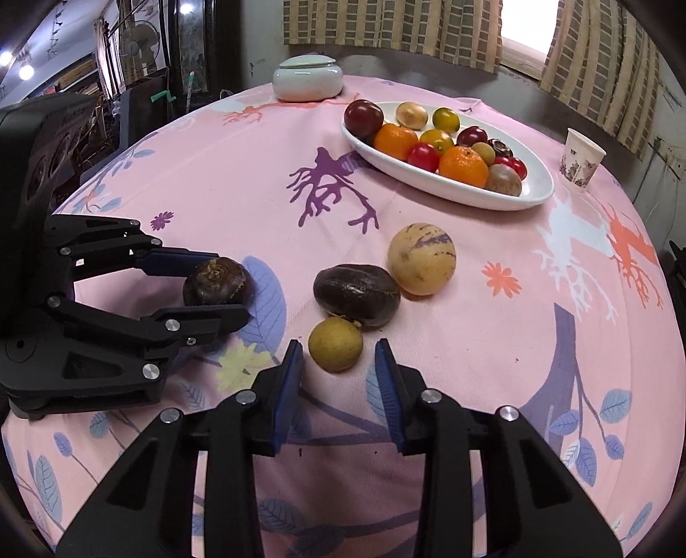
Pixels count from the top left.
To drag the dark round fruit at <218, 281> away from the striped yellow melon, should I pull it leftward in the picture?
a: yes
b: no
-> a
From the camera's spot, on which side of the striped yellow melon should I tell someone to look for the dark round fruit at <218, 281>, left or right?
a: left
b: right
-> a
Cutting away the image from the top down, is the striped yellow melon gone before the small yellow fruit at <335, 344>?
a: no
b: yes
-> b
